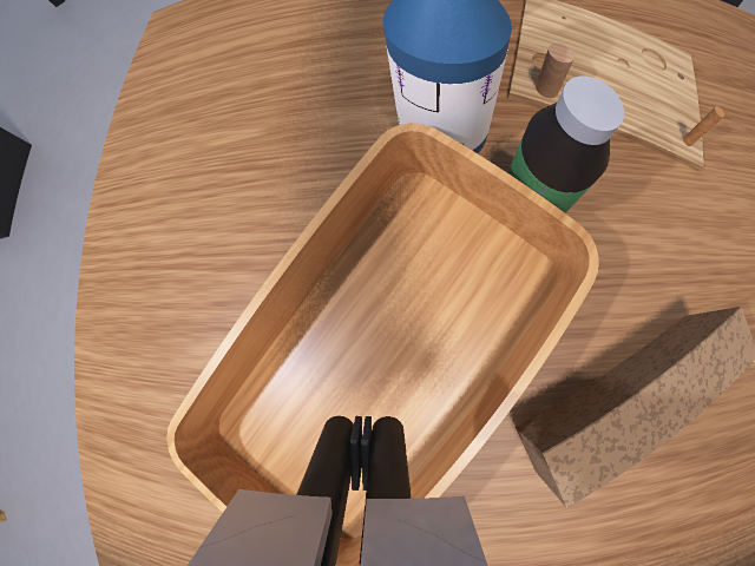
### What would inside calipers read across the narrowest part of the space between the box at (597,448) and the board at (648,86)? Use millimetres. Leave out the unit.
130

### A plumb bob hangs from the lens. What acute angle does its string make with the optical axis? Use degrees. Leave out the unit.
12

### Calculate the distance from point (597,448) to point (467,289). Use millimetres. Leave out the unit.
129

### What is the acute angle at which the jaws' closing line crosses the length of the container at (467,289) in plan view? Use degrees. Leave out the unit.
53

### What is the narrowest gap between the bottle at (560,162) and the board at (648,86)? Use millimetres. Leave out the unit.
60

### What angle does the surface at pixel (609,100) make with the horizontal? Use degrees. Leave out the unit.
0

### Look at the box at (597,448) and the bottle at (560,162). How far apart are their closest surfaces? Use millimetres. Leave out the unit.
110

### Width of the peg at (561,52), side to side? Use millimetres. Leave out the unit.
20

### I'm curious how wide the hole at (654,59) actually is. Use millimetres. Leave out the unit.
29

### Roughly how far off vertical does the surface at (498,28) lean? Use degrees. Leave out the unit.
33

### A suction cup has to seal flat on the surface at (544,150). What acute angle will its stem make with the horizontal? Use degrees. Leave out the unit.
24

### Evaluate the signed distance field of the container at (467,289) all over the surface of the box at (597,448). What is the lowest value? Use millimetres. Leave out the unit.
28

